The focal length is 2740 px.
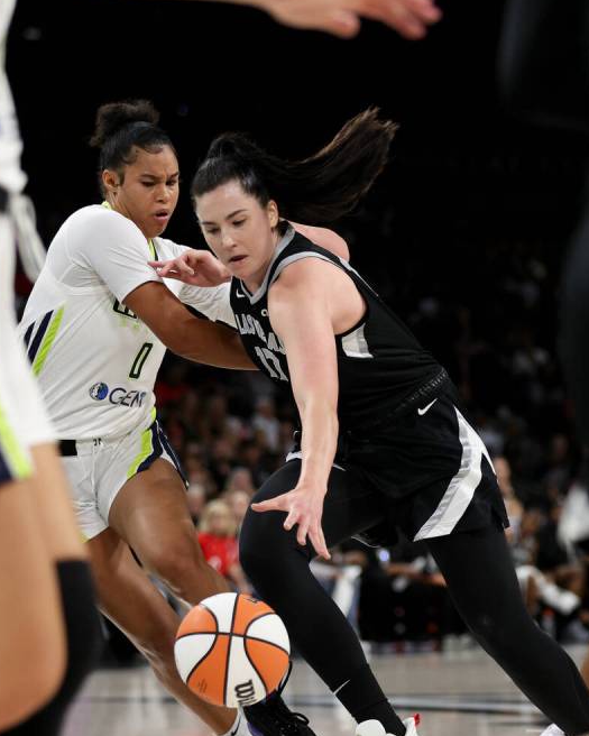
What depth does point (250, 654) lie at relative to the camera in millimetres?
7598

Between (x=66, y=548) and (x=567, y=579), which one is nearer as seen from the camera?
(x=66, y=548)

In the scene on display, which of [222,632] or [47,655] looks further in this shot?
[222,632]

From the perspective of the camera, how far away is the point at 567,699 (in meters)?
7.50

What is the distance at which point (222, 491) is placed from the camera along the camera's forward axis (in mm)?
24682

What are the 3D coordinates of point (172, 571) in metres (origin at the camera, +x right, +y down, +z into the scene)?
(-0.38, 0.63, 8.42)

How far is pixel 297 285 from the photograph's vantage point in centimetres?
777

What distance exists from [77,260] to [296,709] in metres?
5.96

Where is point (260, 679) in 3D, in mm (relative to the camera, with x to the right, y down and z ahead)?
(-94, 866, 7612)

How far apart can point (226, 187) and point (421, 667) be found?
40.6 ft

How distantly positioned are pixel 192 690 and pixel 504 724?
5.05 m

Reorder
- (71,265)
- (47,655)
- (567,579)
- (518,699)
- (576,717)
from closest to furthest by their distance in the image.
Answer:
(47,655)
(576,717)
(71,265)
(518,699)
(567,579)

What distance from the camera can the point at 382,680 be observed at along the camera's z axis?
1774 cm

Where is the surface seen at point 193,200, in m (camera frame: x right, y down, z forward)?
(-0.31, -0.51, 8.33)

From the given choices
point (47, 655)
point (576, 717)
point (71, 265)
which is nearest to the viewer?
point (47, 655)

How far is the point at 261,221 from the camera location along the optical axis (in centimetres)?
819

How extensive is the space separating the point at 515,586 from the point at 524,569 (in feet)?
53.1

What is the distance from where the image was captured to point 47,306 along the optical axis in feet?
29.7

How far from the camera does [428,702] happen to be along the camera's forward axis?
14.7 metres

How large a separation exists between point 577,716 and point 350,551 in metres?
16.3

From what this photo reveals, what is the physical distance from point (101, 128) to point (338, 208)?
4.04 feet

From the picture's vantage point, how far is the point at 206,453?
85.0ft

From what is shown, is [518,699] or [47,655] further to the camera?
[518,699]
